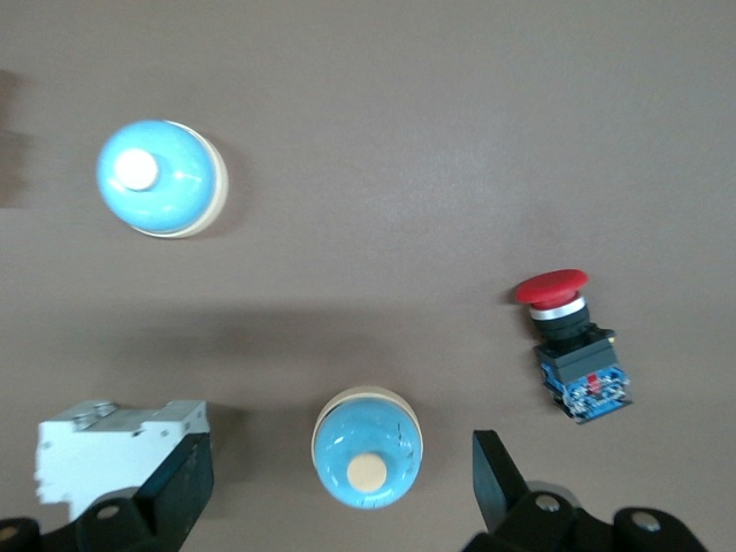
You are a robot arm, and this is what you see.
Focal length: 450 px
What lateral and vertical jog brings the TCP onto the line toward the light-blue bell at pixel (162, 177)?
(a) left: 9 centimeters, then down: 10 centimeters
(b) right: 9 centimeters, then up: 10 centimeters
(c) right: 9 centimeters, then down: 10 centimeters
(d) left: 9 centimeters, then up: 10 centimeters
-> (d) left: 9 centimeters, then up: 10 centimeters
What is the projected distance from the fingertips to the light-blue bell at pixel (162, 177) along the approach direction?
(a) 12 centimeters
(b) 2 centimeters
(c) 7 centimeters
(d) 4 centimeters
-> (c) 7 centimeters
